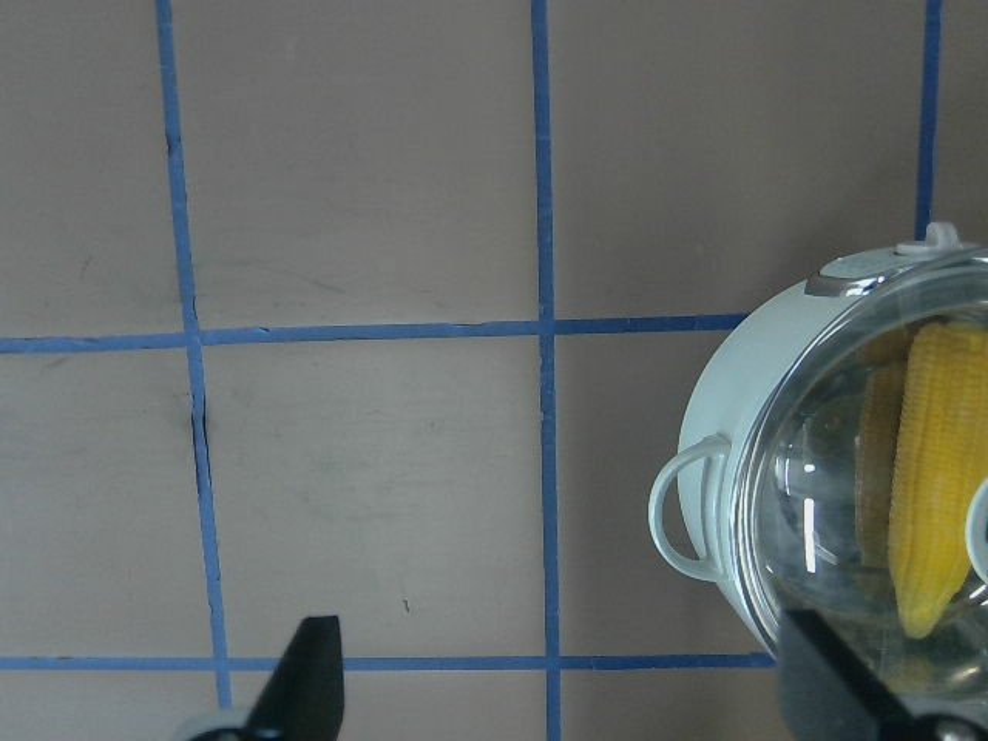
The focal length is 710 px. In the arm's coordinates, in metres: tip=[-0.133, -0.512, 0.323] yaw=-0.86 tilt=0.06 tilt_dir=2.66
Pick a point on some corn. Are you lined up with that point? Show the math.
Corn: at (934, 510)
Spot straight below the gripper: (542, 397)
Gap right in the picture ≈ 0.211 m
Gap up in the picture ≈ -0.047 m
Picture right, in the arm's axes = (cos(yaw), sin(yaw)) = (cos(-0.86), sin(-0.86)) = (0.652, -0.758)
Picture up, in the arm's axes = (-sin(yaw), cos(yaw)) = (0.758, 0.652)
Move = gap right · picture right + gap up · picture up = 0.211 · (0.652, -0.758) + (-0.047) · (0.758, 0.652) = (0.102, -0.191) m
Target = tip + move = (-0.133, -0.512) + (0.102, -0.191) = (-0.031, -0.703) m
Length of the move = √(0.102² + (-0.191)²) = 0.217 m
Lined up (within 0.02 m)? 0.217 ≥ 0.02, so no
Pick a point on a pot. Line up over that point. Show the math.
Pot: at (726, 448)
Spot straight below the gripper: (542, 397)
Gap right in the picture ≈ 0.090 m
Gap up in the picture ≈ -0.005 m
Picture right, in the arm's axes = (cos(yaw), sin(yaw)) = (cos(-0.86), sin(-0.86)) = (0.652, -0.758)
Picture up, in the arm's axes = (-sin(yaw), cos(yaw)) = (0.758, 0.652)
Move = gap right · picture right + gap up · picture up = 0.090 · (0.652, -0.758) + (-0.005) · (0.758, 0.652) = (0.055, -0.071) m
Target = tip + move = (-0.133, -0.512) + (0.055, -0.071) = (-0.078, -0.583) m
Length of the move = √(0.055² + (-0.071)²) = 0.090 m
Lined up before the move (within 0.02 m)? 0.090 ≥ 0.02, so no
